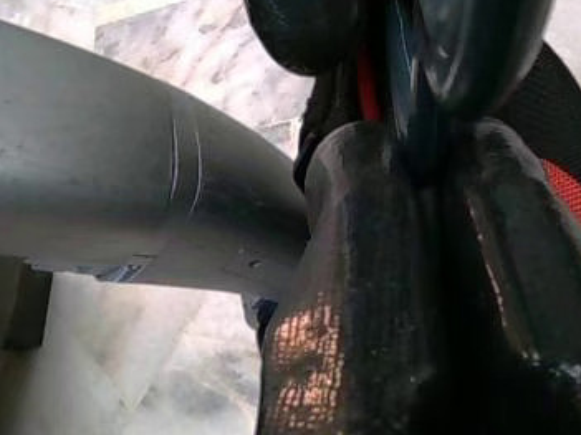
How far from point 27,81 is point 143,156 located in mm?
52

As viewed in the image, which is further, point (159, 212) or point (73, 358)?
point (73, 358)

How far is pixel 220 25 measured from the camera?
43.54 inches

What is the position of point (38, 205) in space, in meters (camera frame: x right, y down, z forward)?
(-0.092, -0.004, 0.257)

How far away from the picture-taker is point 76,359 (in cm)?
93.8

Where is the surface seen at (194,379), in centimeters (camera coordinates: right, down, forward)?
(-12.0, 20.6, 87.1)

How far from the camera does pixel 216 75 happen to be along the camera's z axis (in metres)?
1.058

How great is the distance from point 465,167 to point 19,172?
0.210 meters

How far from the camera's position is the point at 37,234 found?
26.6 cm

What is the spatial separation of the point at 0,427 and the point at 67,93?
808 millimetres

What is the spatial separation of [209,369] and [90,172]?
640mm

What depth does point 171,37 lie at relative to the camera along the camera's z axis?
1133 mm

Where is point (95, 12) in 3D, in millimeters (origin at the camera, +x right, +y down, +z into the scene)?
(-347, -368, 1226)

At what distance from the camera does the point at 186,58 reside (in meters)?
1.097

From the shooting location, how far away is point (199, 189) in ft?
1.012

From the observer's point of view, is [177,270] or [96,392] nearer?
[177,270]

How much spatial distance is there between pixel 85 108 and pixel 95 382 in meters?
0.721

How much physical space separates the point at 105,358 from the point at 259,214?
65.5cm

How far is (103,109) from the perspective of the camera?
0.275 metres

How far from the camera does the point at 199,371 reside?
2.862ft

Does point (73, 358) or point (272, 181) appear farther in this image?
point (73, 358)
